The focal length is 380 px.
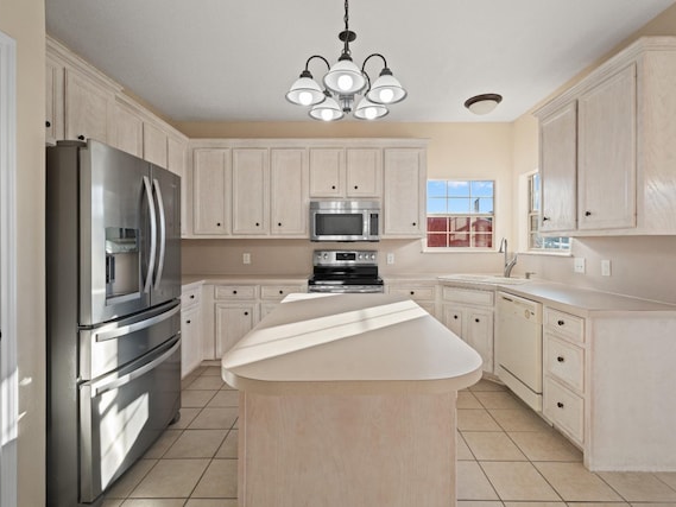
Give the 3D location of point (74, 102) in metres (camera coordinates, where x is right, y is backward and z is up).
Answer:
(-1.53, -2.25, 0.87)

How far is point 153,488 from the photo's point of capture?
204 centimetres

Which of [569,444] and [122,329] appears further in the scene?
[569,444]

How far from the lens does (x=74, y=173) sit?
70.0 inches

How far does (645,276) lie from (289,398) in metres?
2.43

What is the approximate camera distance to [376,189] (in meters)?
4.13

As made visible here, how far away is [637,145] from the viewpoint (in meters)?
2.12

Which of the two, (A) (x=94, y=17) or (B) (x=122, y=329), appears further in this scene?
(A) (x=94, y=17)

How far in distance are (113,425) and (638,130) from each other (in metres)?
3.20

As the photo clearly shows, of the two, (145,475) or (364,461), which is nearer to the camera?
(364,461)

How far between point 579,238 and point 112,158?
330 centimetres

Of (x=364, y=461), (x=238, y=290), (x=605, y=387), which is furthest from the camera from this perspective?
(x=238, y=290)

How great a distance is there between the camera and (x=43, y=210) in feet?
5.56

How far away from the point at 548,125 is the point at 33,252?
11.0 feet

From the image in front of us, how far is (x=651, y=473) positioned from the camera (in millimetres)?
2091

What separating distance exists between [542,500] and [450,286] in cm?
208

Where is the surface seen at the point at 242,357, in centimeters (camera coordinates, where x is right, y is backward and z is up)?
(-30, -123, -33)

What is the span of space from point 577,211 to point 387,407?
221cm

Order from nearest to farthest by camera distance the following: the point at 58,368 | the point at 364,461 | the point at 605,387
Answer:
1. the point at 364,461
2. the point at 58,368
3. the point at 605,387

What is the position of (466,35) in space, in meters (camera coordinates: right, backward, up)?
(0.86, -2.55, 1.46)

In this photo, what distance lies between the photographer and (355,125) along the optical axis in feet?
14.4

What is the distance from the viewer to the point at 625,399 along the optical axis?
2.10 metres

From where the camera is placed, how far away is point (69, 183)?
70.0 inches
